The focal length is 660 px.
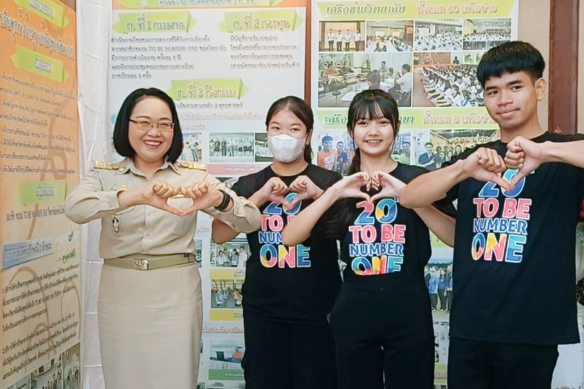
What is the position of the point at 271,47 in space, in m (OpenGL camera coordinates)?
(-0.11, 0.82, -3.76)

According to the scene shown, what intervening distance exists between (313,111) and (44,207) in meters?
1.54

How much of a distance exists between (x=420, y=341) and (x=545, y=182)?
654 millimetres

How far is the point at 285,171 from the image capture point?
2516 mm

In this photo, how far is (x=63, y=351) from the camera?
10.1ft

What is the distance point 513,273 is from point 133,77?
252cm

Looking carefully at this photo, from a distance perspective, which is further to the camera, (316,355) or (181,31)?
(181,31)

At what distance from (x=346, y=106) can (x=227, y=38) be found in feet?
2.52

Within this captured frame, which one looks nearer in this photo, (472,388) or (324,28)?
(472,388)

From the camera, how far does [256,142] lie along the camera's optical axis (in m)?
3.78

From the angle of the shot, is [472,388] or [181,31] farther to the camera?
[181,31]

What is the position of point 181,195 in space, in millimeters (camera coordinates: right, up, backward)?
(-358, -5, -2141)

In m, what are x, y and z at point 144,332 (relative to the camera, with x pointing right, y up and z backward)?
(-0.50, -0.47, -2.25)

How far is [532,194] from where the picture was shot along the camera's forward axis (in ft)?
6.76

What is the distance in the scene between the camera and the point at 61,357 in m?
3.07

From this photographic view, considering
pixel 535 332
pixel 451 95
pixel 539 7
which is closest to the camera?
pixel 535 332

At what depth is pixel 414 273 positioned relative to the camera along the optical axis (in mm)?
2251

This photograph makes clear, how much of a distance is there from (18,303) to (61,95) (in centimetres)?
104

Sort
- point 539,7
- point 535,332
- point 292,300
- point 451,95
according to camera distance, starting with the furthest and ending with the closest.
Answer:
point 539,7
point 451,95
point 292,300
point 535,332

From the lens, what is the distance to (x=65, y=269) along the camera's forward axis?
312cm

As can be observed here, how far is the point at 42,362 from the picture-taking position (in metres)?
2.85

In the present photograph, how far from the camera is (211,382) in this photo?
12.2ft

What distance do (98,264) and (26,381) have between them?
94 centimetres
